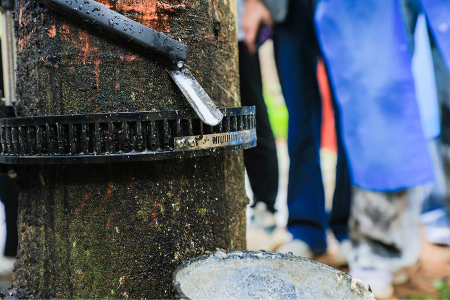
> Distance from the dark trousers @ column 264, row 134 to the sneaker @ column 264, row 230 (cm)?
38 centimetres
